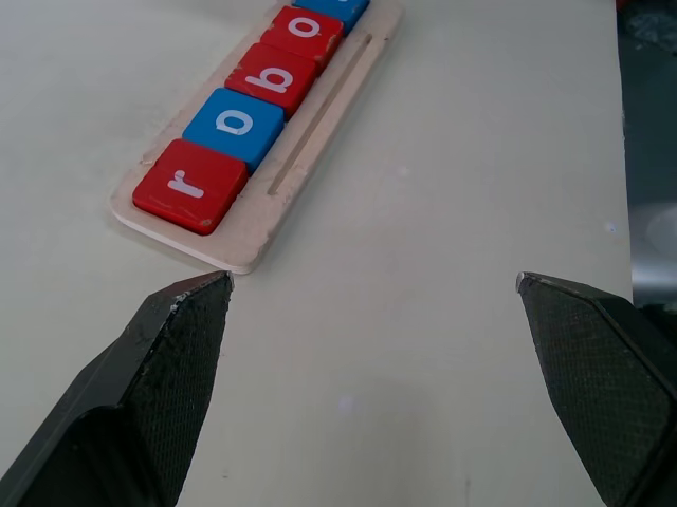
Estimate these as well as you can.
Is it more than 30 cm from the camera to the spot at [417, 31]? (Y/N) N.
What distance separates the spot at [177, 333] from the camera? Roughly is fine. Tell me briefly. 7 cm.
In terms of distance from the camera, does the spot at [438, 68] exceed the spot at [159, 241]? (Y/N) Y.
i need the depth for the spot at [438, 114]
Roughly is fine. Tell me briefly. It's roughly 19 cm from the lens.
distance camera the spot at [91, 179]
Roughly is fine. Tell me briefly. Roughly 16 cm from the viewpoint.
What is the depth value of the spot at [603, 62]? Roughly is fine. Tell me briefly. Depth: 22 cm.
